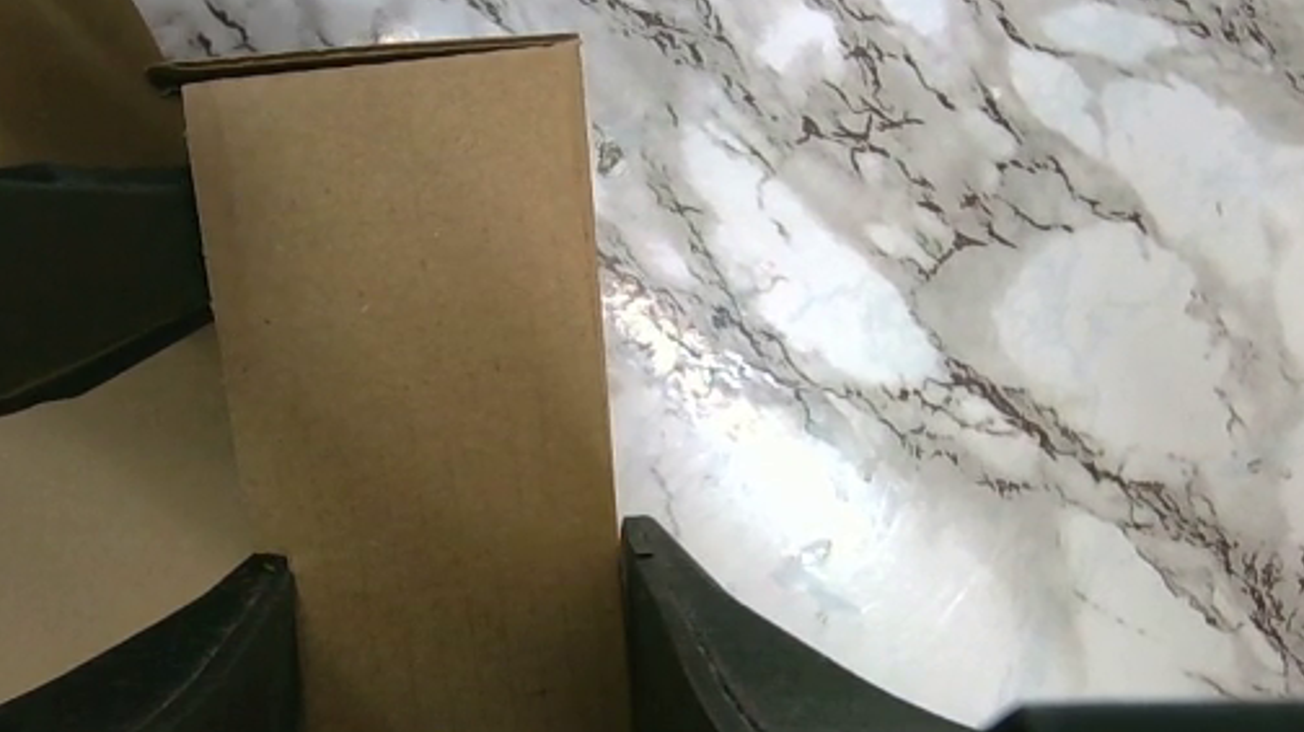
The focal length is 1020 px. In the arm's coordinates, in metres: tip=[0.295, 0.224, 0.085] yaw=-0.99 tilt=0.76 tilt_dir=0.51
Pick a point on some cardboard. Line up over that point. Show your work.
Cardboard: at (394, 203)
Spot straight below the gripper: (477, 537)
Gap right in the picture: about -0.009 m
Gap up in the picture: about 0.047 m
Picture right, in the arm's axes = (cos(yaw), sin(yaw)) = (cos(-0.99), sin(-0.99)) = (0.549, -0.836)
Picture up, in the arm's axes = (-sin(yaw), cos(yaw)) = (0.836, 0.549)
Move = gap right * picture right + gap up * picture up = -0.009 * (0.549, -0.836) + 0.047 * (0.836, 0.549) = (0.034, 0.033) m
New position = tip + move = (0.295, 0.224) + (0.034, 0.033) = (0.329, 0.257) m
Distance to move = sqrt(0.034^2 + 0.033^2) = 0.047 m
Already lined up (within 0.02 m)? 0.047 >= 0.02, so no
